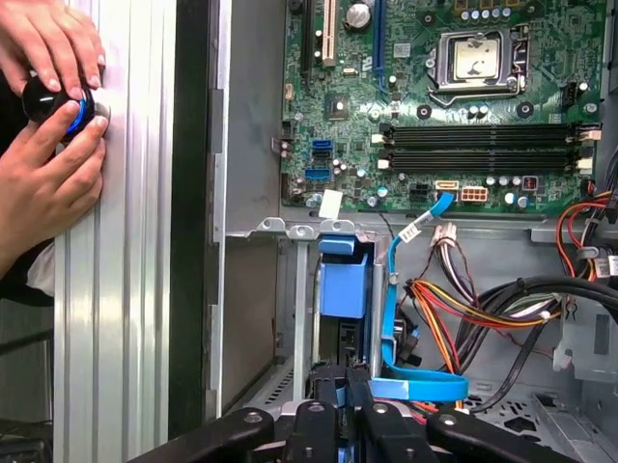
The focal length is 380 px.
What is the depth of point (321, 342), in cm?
19.8
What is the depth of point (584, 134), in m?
0.269
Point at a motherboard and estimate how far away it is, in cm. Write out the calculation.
Pixel: (417, 100)
Opposite edges: (283, 108), (599, 108)
Size in the image = 599 − 283 = 316 px
Real size ≈ 24.6 cm
Distance from the camera = focal length × real size / size in the image = 380 × 24.6 / 316 = 29.6 cm
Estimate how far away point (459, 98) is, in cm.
30.4
